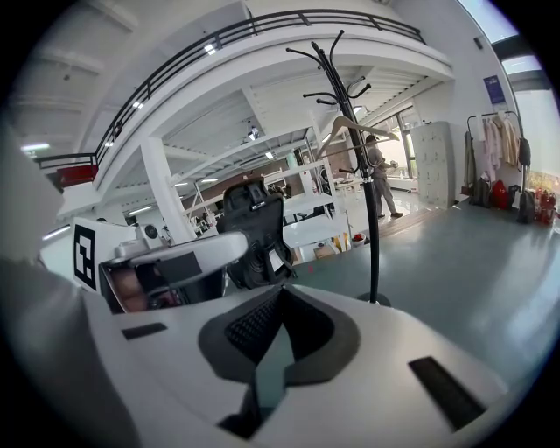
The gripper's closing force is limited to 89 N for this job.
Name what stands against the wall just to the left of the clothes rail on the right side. A pale grey locker cabinet
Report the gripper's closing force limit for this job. The closing force limit is 89 N.
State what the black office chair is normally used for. It is normally used for sitting on, usually at a desk.
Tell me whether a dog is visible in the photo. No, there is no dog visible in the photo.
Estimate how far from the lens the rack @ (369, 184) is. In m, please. 0.6 meters
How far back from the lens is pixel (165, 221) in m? 1.6 meters
